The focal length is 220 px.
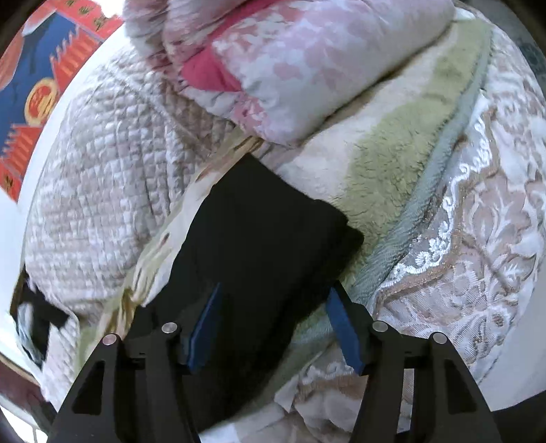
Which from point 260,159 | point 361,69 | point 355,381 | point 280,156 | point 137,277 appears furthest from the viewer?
point 137,277

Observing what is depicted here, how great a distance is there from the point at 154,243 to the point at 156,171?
18.6 centimetres

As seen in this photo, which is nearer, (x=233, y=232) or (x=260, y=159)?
(x=233, y=232)

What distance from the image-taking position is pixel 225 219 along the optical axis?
18.1 cm

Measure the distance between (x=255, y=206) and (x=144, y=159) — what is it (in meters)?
0.460

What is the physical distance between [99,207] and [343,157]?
2.071ft

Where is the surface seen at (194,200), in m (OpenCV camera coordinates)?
(-0.132, -0.036, 0.347)

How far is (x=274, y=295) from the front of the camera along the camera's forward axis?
114 millimetres

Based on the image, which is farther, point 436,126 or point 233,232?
point 233,232

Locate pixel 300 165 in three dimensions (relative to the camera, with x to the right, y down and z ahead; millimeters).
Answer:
(25, -52, 194)

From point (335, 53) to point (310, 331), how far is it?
211mm

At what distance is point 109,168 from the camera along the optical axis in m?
0.428

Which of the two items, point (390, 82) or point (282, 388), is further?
point (390, 82)

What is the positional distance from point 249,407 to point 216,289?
10.3 cm

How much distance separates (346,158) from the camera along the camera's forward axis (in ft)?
0.473

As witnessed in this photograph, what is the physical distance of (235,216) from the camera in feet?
0.570

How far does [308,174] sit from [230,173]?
8.3cm

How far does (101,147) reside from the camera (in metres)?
0.396

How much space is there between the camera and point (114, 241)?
0.495 m

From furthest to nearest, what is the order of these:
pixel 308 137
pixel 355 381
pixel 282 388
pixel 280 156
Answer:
1. pixel 280 156
2. pixel 308 137
3. pixel 282 388
4. pixel 355 381

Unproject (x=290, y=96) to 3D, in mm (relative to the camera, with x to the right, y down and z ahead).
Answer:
(15, -109, 165)

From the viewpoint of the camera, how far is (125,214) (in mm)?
479

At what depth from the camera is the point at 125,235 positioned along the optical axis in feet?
1.622
